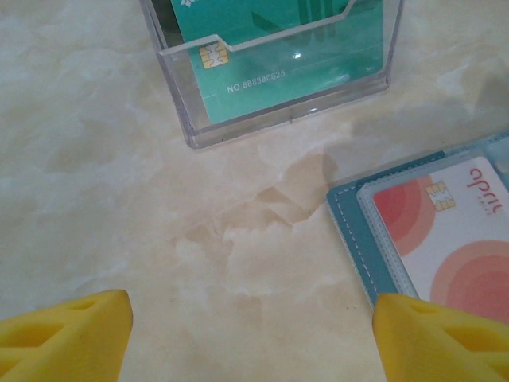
Is the teal-green card at column 250, row 79 less than 5 cm from where the fingers end?
=> no
